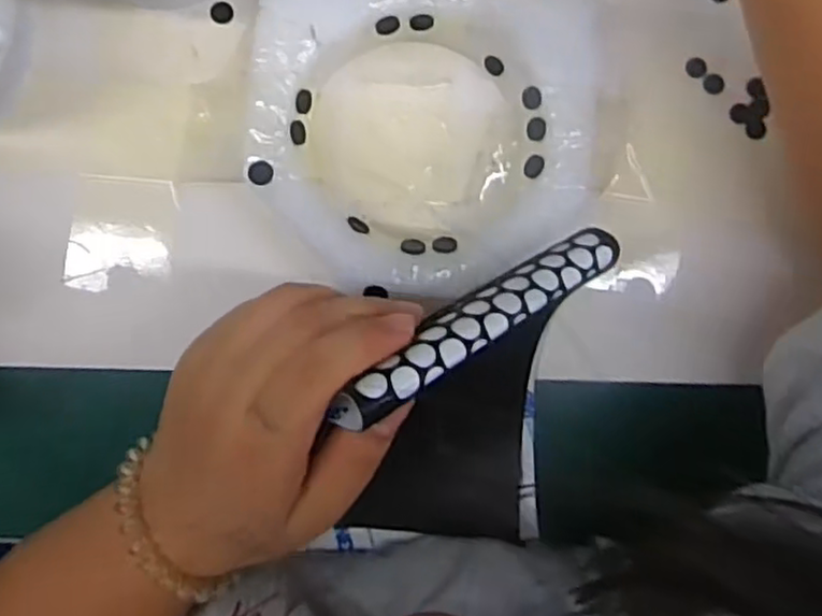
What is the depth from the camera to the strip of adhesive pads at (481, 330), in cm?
25.3
